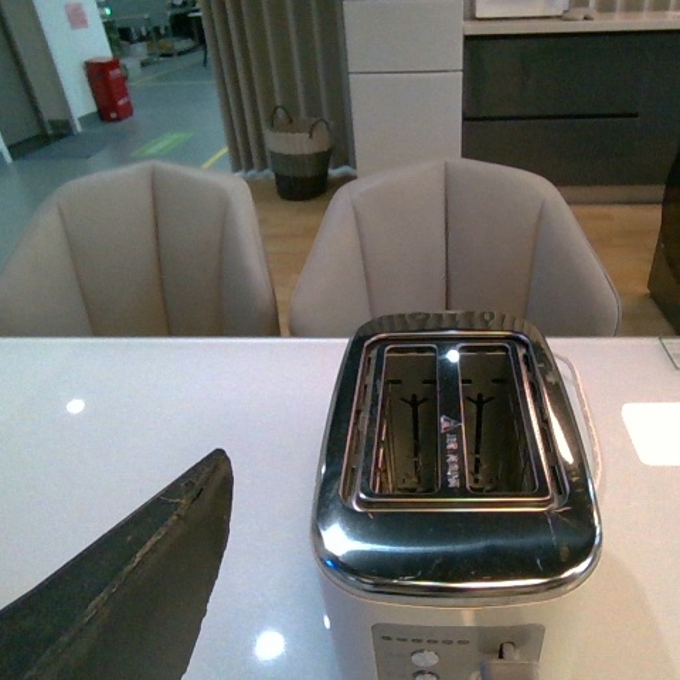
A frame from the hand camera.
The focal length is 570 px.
if the hand moves 3 in straight ahead, does it still fall short of the toaster at pixel (x=452, y=468)
Yes or no?
Answer: yes
